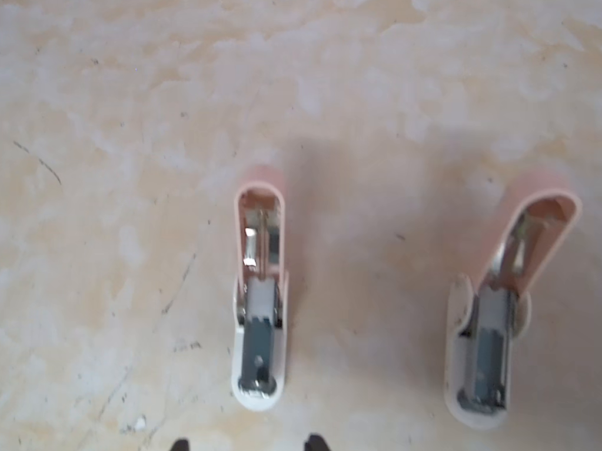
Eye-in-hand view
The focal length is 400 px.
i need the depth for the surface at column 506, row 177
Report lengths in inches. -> 9.4 in
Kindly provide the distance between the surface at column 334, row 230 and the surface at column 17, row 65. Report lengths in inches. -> 9.7 in
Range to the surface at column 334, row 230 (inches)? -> 9.0 in
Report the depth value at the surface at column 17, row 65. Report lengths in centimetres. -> 25.8 cm
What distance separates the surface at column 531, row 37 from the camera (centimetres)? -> 26.3 cm
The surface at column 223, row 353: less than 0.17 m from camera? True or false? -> false
